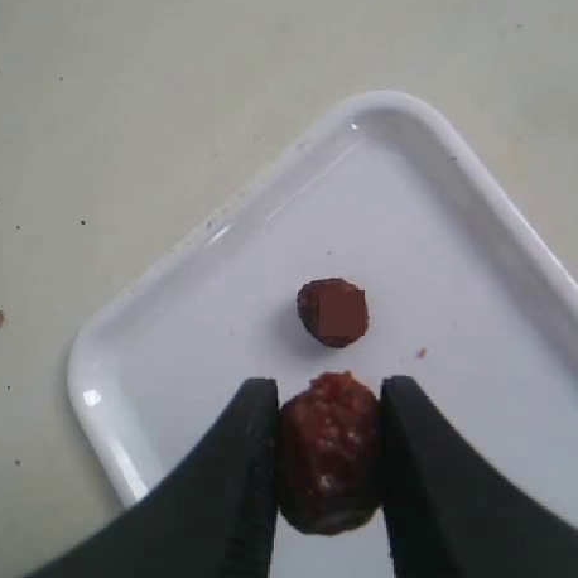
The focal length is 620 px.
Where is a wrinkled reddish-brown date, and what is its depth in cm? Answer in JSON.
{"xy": [330, 423], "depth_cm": 10.3}
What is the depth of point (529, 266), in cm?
21.0
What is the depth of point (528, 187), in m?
0.214
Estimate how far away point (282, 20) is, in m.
0.247
